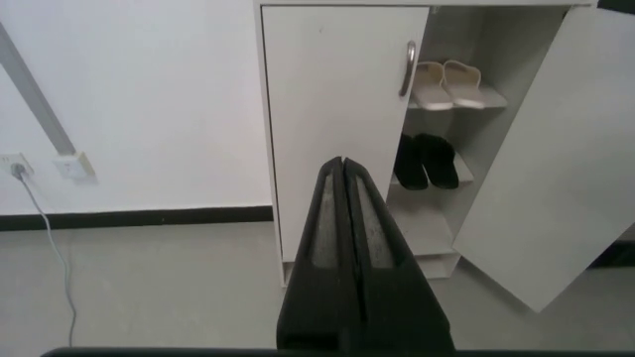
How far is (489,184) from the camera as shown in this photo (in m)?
0.762

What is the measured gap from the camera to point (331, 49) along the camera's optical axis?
19.93 inches

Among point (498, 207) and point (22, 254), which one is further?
point (22, 254)

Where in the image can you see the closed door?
(337,109)

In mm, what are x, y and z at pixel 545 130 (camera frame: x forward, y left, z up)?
(626, -442, 103)

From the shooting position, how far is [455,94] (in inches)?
26.71

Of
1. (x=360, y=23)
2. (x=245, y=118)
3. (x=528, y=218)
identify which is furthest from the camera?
(x=245, y=118)

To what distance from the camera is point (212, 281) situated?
3.295ft

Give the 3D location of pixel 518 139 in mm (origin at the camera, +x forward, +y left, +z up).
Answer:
(671, -417, 91)

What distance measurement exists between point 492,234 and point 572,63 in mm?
424

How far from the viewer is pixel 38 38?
731 mm

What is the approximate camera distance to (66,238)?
3.588 feet

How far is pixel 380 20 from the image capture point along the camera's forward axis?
48.7cm

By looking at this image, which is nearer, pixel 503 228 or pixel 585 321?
pixel 503 228

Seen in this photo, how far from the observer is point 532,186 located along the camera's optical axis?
2.263 feet

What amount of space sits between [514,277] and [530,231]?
0.494ft

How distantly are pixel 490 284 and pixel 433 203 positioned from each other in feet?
1.028

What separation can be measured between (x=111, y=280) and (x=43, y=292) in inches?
7.64
